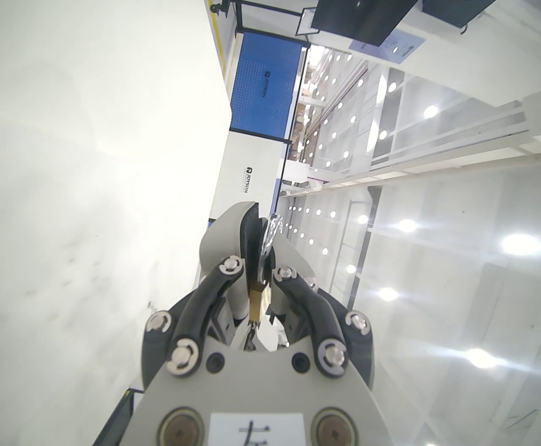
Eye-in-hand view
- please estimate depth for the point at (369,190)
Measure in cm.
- 767.0 centimetres
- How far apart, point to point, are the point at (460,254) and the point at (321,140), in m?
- 6.709 metres
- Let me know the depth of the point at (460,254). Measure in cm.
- 507.9 centimetres
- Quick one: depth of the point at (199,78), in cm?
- 30.0 centimetres
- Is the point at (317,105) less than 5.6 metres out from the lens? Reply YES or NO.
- NO
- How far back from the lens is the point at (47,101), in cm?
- 10.1 centimetres
